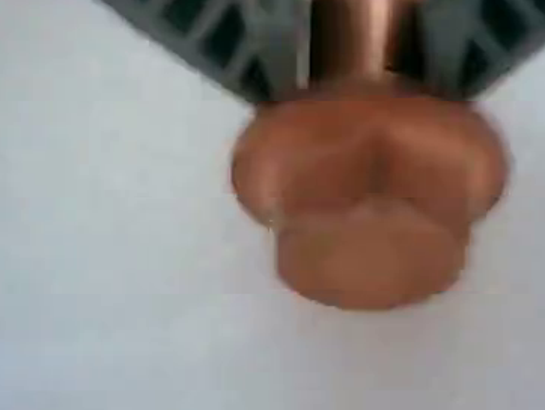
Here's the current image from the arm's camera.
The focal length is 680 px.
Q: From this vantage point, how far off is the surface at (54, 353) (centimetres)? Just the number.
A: 13.2
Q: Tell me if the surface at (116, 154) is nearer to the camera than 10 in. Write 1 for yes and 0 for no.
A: 1
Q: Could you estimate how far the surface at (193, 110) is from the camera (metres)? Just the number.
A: 0.112
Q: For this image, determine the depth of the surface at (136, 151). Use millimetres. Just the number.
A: 114
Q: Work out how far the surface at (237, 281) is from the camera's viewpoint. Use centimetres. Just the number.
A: 12.8
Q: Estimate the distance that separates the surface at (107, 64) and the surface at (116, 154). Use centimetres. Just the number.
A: 1.5
